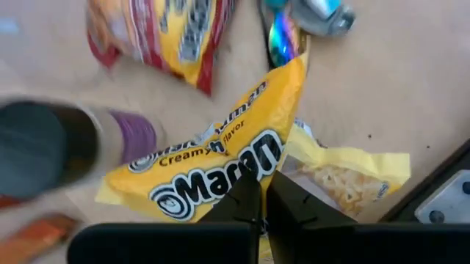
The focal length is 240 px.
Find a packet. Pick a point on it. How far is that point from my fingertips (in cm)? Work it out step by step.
Where the fingertips would meet: at (259, 174), depth ≈ 10.9 cm
Packet: at (162, 31), depth ≈ 19.7 cm
Forward = object depth − fingertip depth = 19.7 − 10.9 = 8.8 cm
Right of the fingertips ≈ -7.2 cm
Down from the fingertips ≈ -10.3 cm
Straight-line distance = √(forward² + right² + down²) = √(8.8² + (-7.2)² + (-10.3)²) = 15.3 cm
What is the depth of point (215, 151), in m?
0.11
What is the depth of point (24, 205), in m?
0.23
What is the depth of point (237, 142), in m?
0.10
